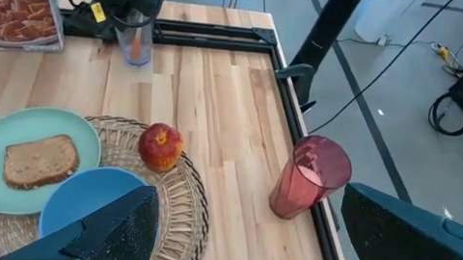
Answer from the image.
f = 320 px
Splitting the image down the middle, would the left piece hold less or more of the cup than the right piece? less
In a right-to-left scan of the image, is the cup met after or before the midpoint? before
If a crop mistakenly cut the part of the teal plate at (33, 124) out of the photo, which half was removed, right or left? left
